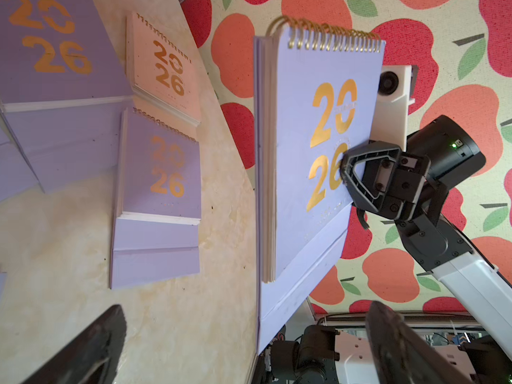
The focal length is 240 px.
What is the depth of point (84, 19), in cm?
30.2
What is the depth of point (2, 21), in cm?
22.5
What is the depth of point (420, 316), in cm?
69.0
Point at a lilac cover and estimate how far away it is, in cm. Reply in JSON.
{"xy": [145, 201], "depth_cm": 31.8}
